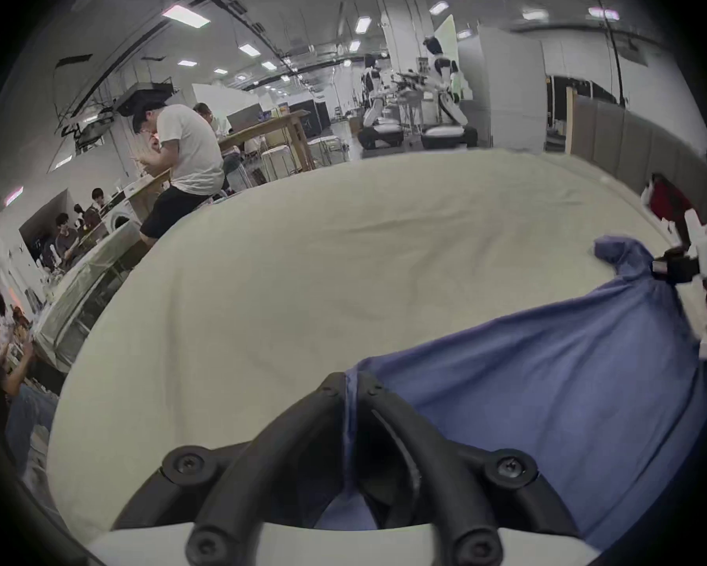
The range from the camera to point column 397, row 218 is 14.9 in.
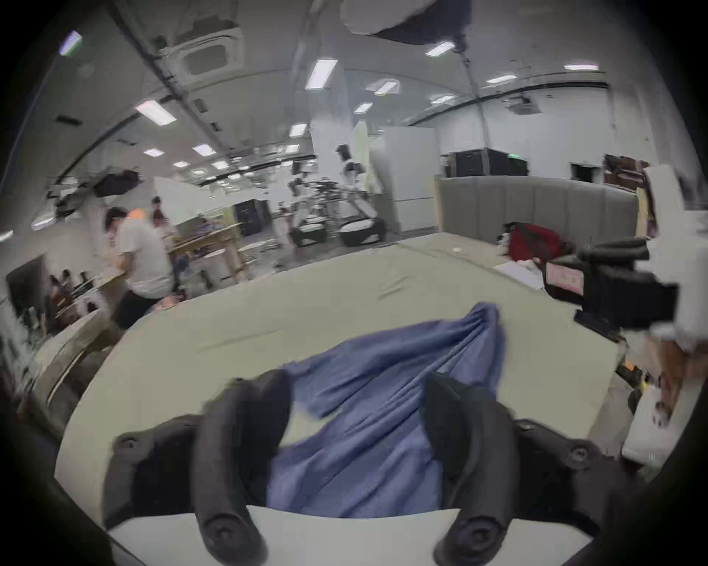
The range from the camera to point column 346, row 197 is 121.7 in.
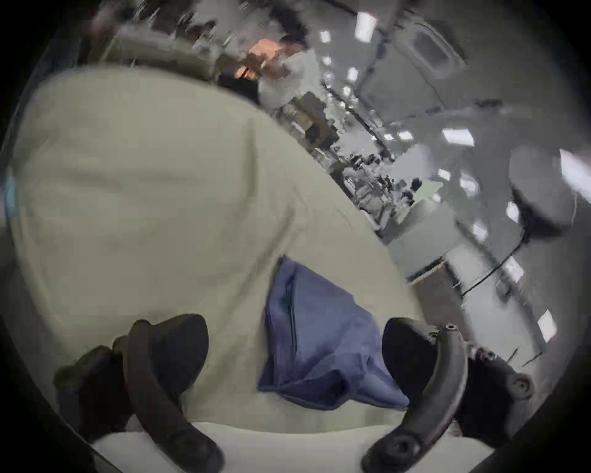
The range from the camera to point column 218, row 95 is 19.9 in.
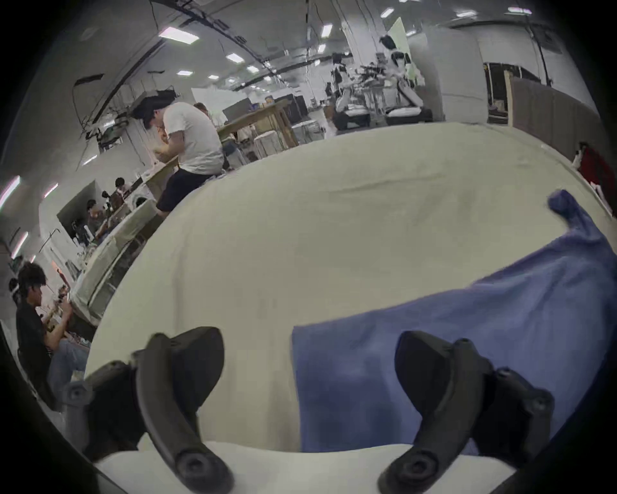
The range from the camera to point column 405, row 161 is 13.3 in.
